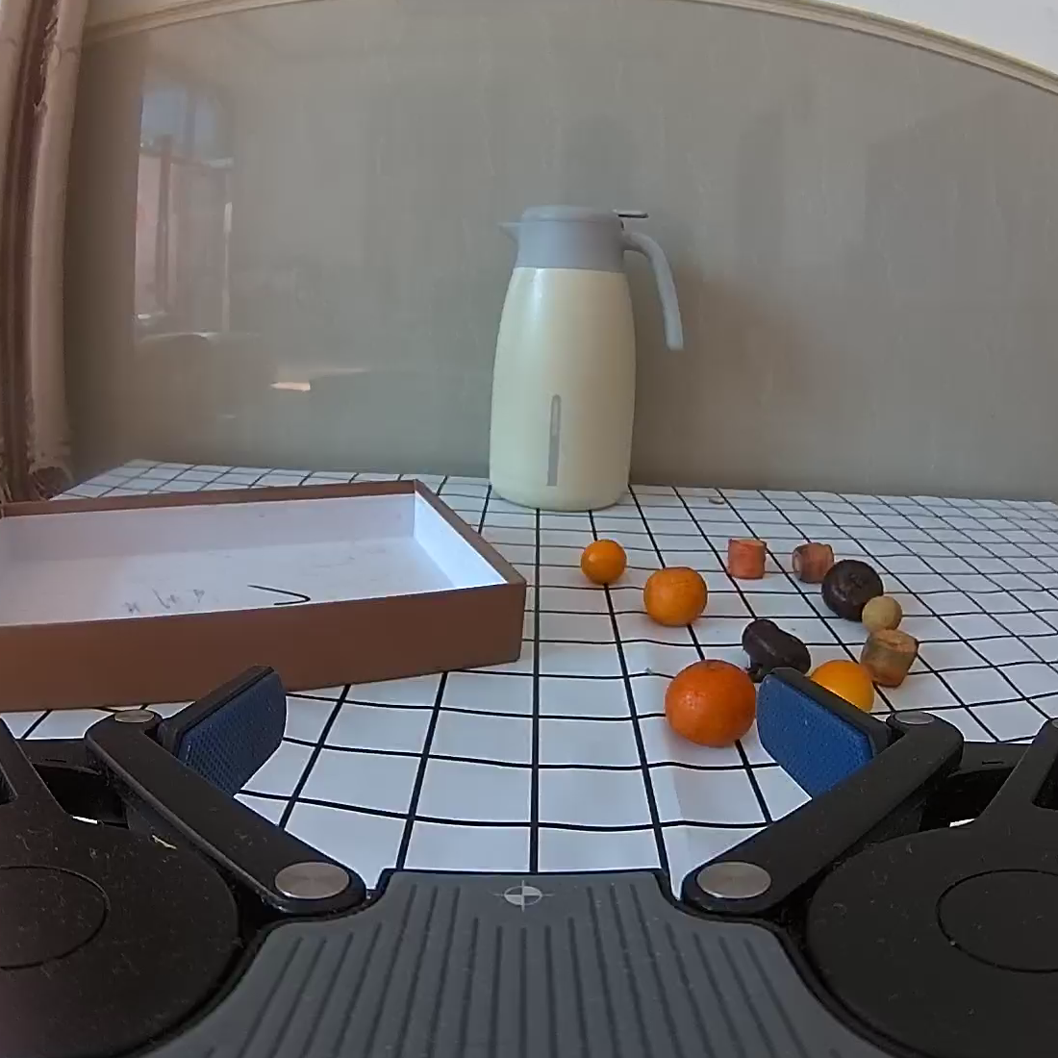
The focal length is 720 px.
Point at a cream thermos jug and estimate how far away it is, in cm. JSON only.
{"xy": [564, 371], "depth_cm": 62.0}
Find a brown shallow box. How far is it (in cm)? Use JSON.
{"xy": [120, 597], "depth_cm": 41.0}
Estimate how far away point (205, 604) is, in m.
0.419
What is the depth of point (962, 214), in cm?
69.2
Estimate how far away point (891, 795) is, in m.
0.073
